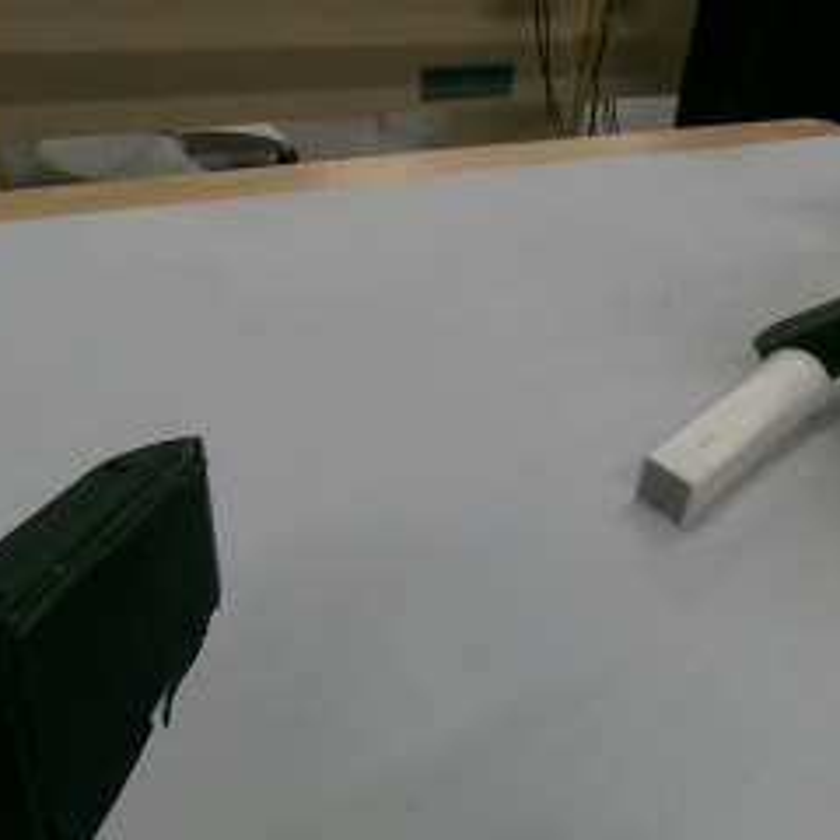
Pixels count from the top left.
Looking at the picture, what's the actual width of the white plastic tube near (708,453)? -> 2.2 cm
